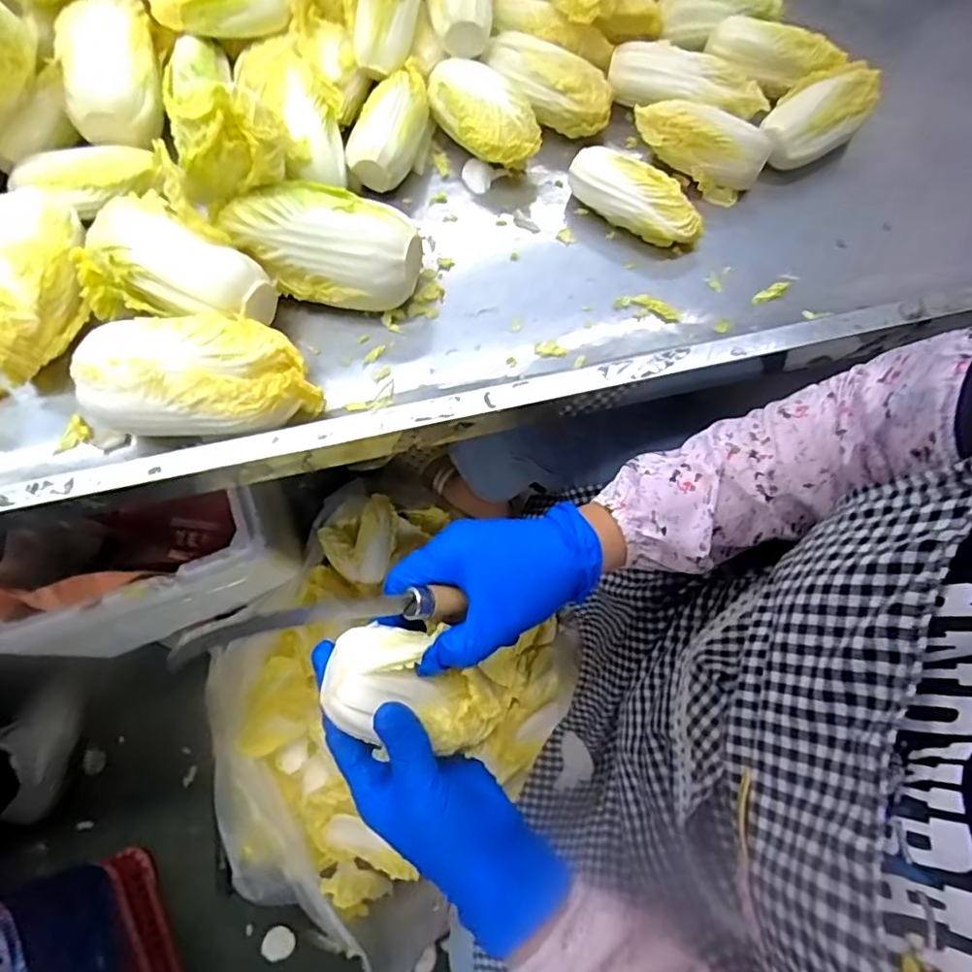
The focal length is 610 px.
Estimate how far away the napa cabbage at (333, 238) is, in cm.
45.3
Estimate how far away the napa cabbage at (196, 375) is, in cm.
42.0
